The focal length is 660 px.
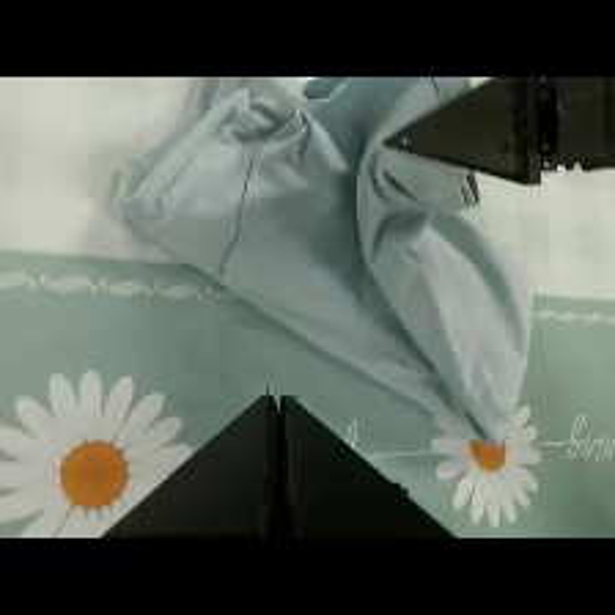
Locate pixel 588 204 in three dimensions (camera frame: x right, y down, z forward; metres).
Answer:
(0.302, -0.114, 0.659)

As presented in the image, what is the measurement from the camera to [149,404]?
39.6 cm

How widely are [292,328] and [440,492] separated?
0.556 ft

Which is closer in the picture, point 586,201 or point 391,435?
point 391,435

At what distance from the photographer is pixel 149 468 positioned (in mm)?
388

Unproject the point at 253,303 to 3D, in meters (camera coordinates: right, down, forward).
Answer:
(-0.022, -0.010, 0.447)

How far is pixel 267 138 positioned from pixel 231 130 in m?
0.028

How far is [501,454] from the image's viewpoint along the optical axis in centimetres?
53.1

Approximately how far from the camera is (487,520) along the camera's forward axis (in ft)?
1.672

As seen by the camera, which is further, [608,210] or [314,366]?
[608,210]

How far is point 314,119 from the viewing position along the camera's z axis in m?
0.497

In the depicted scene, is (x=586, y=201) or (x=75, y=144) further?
(x=586, y=201)

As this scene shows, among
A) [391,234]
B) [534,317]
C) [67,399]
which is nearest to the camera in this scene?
[67,399]

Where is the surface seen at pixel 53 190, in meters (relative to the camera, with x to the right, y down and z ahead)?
(-0.140, -0.076, 0.395)

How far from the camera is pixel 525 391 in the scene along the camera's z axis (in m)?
0.559

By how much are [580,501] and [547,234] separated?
0.792 ft

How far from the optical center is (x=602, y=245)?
25.85 inches

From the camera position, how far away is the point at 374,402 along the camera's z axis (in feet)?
1.571

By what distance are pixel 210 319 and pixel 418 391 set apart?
0.176 m

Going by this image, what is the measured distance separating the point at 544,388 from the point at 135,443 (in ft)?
1.193

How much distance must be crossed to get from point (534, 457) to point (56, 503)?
382mm

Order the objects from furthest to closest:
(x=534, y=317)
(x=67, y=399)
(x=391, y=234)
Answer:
(x=534, y=317)
(x=391, y=234)
(x=67, y=399)

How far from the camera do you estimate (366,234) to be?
0.469 meters
